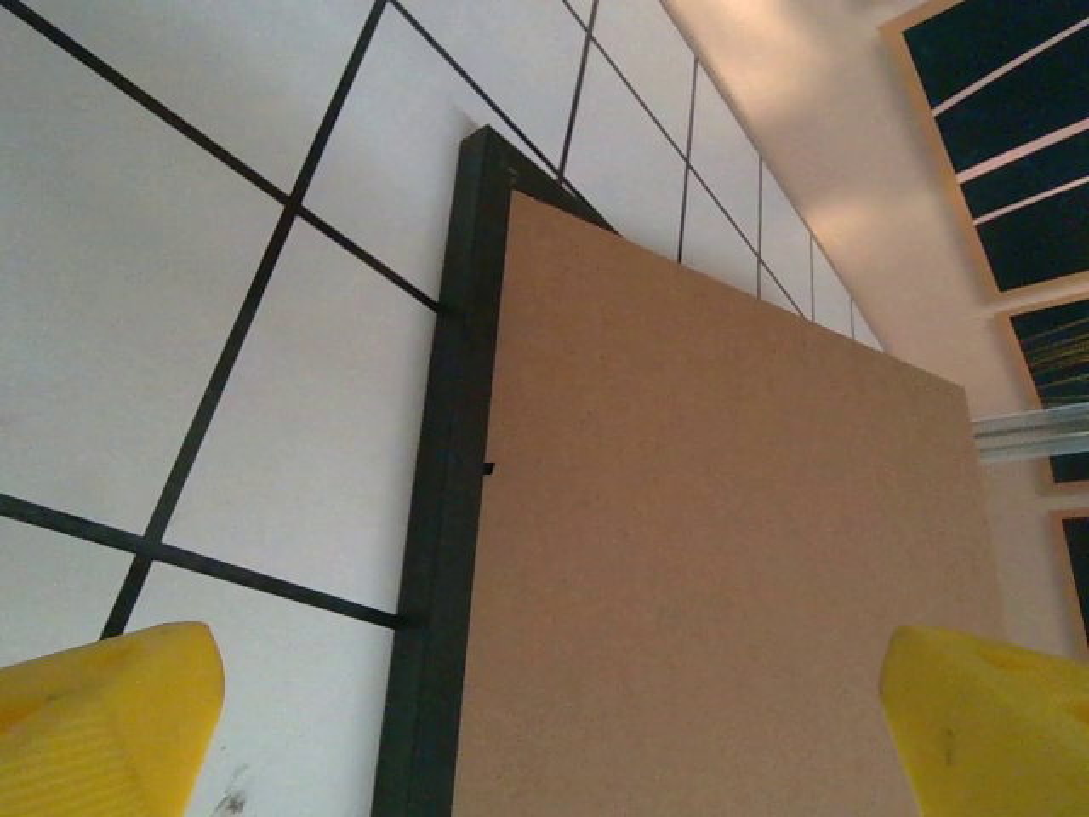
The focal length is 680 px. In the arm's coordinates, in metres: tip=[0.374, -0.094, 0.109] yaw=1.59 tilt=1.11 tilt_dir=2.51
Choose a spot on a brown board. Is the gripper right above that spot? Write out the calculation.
Brown board: pixel (732, 492)
Spot straight below the gripper: (220, 650)
Gap right in the image ≈ 0.164 m
Gap up in the image ≈ 0.058 m
Image right, in the arm's axes = (cos(yaw), sin(yaw)) = (cos(1.59), sin(1.59)) = (-0.019, 1.000)
Image up, in the arm's axes = (-sin(yaw), cos(yaw)) = (-1.000, -0.019)
Move = gap right × image right + gap up × image up = 0.164 × (-0.019, 1.000) + 0.058 × (-1.000, -0.019) = (-0.061, 0.163) m
Target = tip + move = (0.374, -0.094) + (-0.061, 0.163) = (0.313, 0.069) m
Distance to move = √((-0.061)² + 0.163²) = 0.174 m
Lined up (within 0.02 m)? 0.174 ≥ 0.02, so no
